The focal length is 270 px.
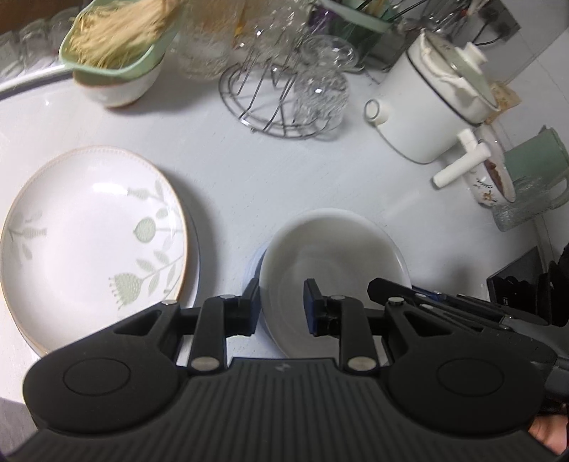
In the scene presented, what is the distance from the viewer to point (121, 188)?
211mm

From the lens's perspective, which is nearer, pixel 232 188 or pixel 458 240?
pixel 232 188

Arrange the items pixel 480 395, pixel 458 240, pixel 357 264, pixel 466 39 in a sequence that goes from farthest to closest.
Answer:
pixel 466 39 > pixel 458 240 > pixel 357 264 > pixel 480 395

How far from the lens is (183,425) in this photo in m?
0.038

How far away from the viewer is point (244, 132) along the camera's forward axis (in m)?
0.316

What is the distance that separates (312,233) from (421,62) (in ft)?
1.003

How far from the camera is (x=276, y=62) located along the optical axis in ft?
1.098

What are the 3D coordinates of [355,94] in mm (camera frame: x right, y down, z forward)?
(130, -236, 434)

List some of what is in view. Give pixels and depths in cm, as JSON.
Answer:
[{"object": "counter", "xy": [285, 178], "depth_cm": 31.1}]

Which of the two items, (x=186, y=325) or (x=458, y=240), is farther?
(x=458, y=240)

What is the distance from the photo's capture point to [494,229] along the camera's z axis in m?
0.459

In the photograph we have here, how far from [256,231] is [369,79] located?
16.82 inches

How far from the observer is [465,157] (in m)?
0.326

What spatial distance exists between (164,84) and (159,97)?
29 mm

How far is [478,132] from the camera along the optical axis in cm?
48.5

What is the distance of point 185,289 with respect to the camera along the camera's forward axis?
0.192m

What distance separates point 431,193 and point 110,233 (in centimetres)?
45.7

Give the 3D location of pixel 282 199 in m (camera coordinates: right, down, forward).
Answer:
(-0.002, -0.027, 0.299)
